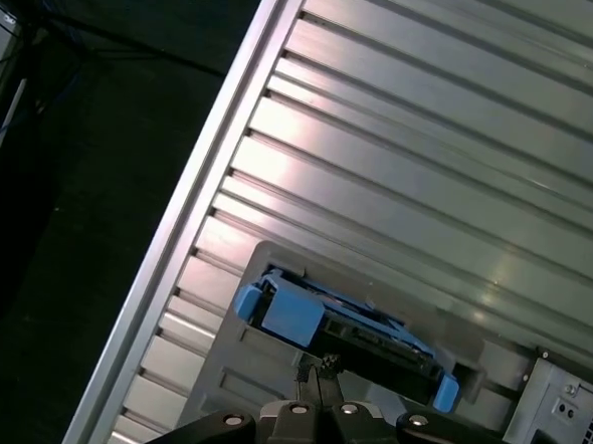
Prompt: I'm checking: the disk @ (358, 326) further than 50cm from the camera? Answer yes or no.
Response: no

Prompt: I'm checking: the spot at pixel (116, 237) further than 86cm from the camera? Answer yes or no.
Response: yes

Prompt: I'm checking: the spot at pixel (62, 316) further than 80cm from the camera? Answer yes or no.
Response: yes

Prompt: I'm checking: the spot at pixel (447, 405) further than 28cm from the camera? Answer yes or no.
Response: no

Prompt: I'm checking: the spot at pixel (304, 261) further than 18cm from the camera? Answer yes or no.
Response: yes

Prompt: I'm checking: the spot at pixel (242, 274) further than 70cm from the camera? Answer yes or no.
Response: no

